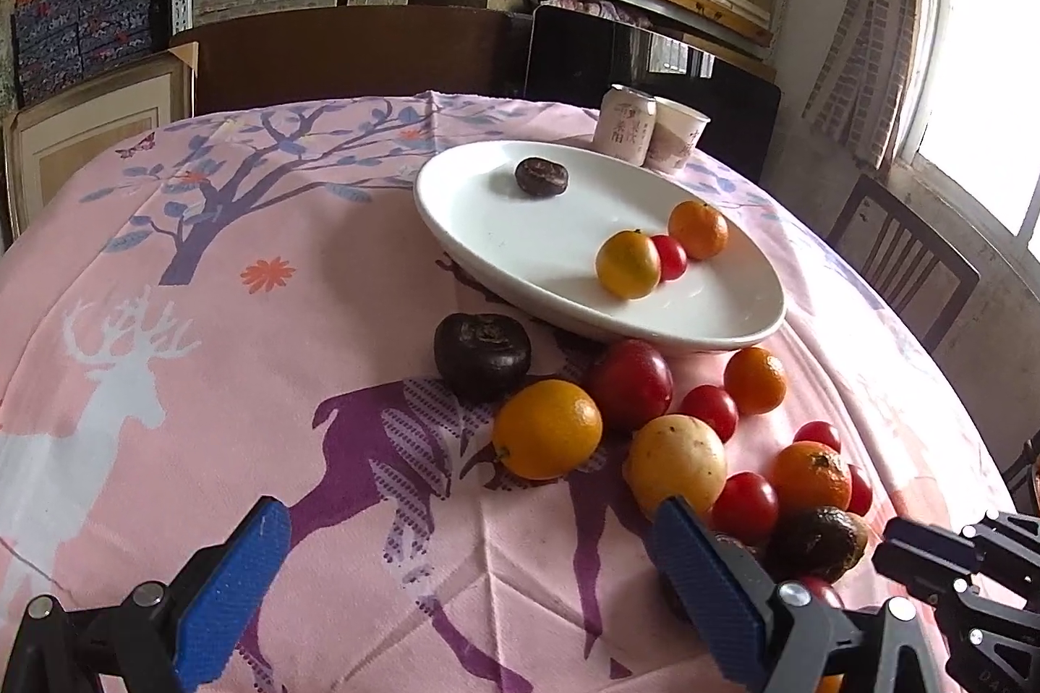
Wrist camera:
Is the width of the orange above 80 mm?
A) No
B) Yes
-> A) No
Report the depth value at the orange.
A) 57 mm
B) 93 mm
C) 152 mm
-> C) 152 mm
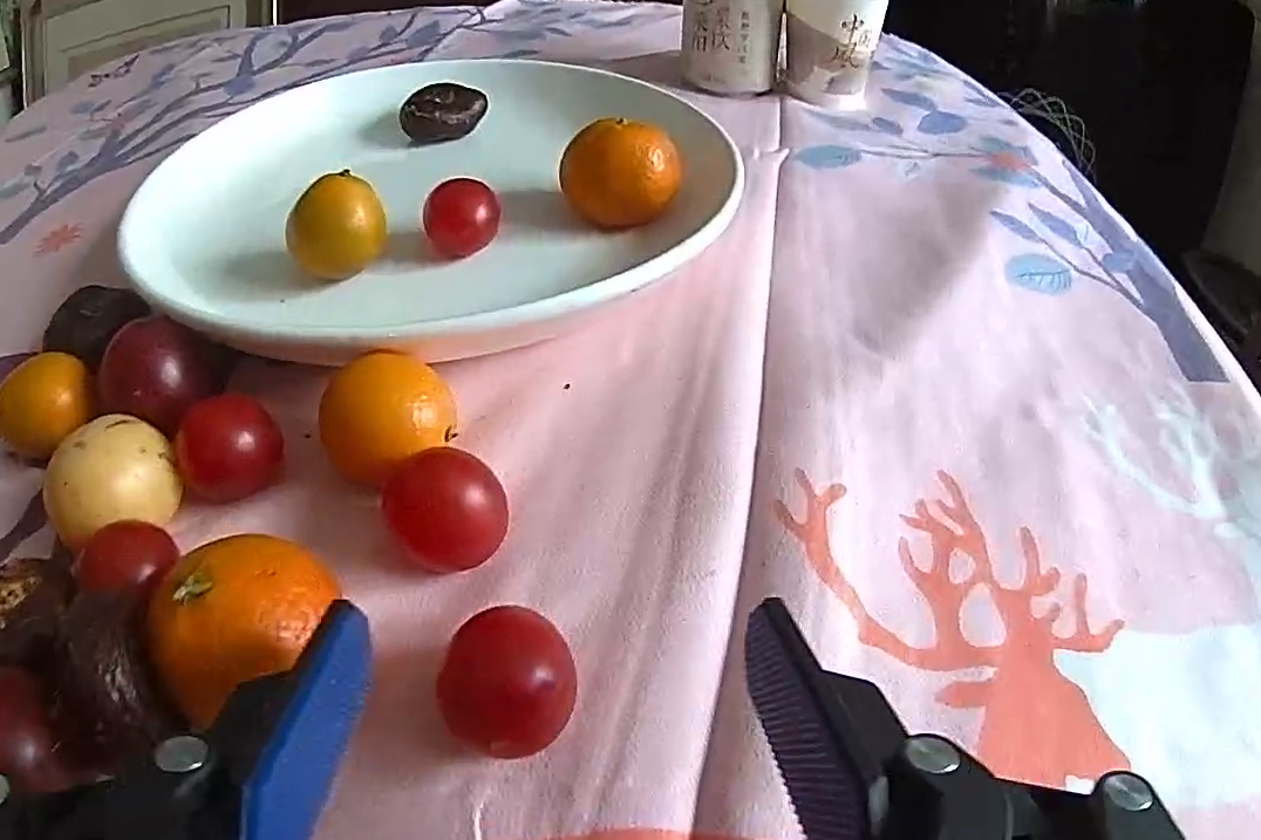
Report the depth value at the drink can.
A) 565 mm
B) 387 mm
-> B) 387 mm
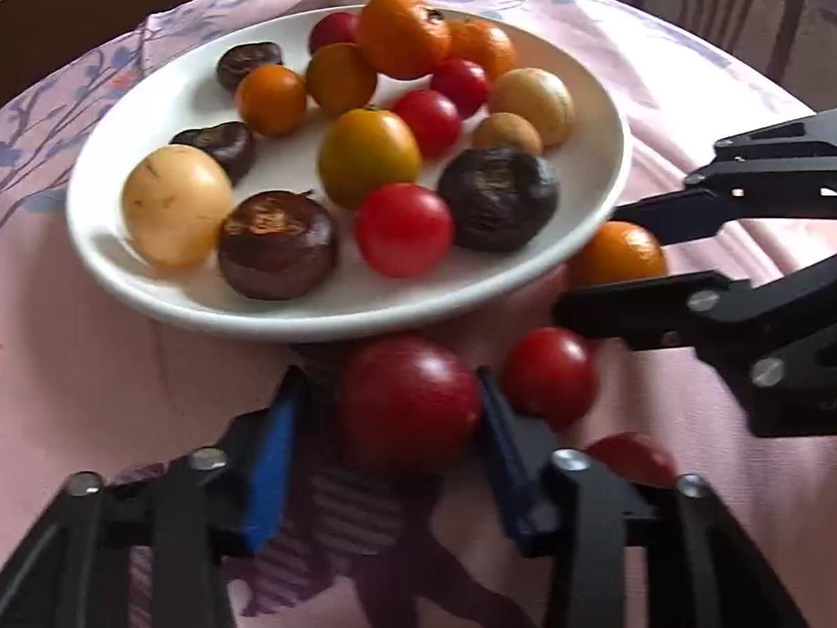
Report the depth value at the dark red round tomato.
A) 24 mm
B) 93 mm
C) 47 mm
-> B) 93 mm
